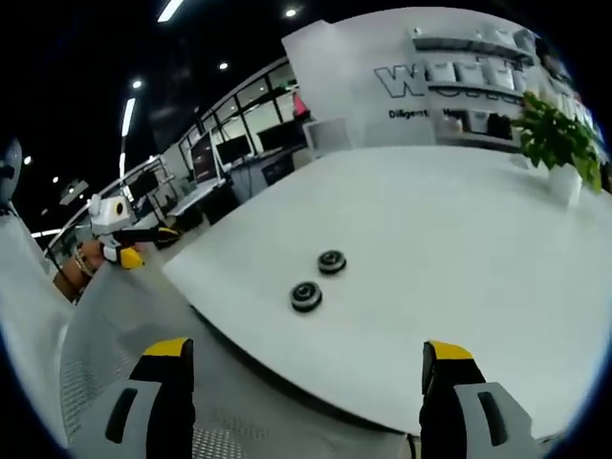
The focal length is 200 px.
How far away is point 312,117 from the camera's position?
232.0cm

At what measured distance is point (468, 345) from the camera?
5.58 inches

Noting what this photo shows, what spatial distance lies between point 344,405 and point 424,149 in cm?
106.6

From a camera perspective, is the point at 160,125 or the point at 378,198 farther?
the point at 160,125

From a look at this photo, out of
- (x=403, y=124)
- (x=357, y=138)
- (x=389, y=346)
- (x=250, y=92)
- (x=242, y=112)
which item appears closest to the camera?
(x=389, y=346)

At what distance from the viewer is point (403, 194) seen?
1.500ft

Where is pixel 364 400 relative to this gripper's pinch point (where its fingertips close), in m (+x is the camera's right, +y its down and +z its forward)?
(0.049, 0.083, 0.017)

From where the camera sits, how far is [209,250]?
508 mm

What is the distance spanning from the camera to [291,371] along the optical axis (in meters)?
0.189

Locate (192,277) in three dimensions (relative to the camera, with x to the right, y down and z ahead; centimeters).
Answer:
(-27.0, 7.8, 41.4)

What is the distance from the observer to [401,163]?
2.204 feet

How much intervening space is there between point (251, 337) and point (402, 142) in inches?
53.44

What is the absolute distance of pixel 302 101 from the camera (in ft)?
7.087

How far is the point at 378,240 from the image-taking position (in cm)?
33.6

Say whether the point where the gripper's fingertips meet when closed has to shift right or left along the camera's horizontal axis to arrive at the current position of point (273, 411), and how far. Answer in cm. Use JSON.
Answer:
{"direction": "left", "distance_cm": 4.0}

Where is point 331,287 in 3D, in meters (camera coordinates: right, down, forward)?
(0.032, 0.061, 0.280)

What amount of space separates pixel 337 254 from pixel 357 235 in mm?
85

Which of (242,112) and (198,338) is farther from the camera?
(242,112)

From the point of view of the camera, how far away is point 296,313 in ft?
0.847

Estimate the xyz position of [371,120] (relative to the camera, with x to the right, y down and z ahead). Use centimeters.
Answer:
(79.5, -156.7, 210.9)

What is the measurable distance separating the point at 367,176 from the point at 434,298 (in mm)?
517

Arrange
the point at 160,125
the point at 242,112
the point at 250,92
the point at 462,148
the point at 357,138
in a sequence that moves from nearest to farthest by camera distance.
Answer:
the point at 160,125
the point at 462,148
the point at 357,138
the point at 250,92
the point at 242,112

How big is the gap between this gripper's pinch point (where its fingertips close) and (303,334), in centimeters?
11.3

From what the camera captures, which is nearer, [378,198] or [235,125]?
[378,198]

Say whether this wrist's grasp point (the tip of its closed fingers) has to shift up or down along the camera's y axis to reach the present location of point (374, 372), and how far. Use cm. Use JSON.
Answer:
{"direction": "down", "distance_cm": 6.5}

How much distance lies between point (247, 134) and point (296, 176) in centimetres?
375.5

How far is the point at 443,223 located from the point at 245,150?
9.654 ft
